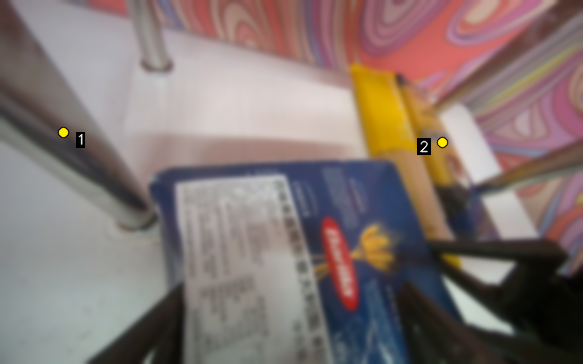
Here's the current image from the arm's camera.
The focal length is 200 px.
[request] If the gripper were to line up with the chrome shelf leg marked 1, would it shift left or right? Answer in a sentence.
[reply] Horizontally, the chrome shelf leg marked 1 is offset from the gripper to the left.
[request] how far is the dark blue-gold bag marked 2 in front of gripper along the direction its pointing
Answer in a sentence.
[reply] The remaining forward travel before the fingers are even with the dark blue-gold bag marked 2 is 25.1 centimetres.
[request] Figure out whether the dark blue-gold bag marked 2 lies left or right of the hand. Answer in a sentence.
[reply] Horizontally, the dark blue-gold bag marked 2 is offset from the gripper to the right.
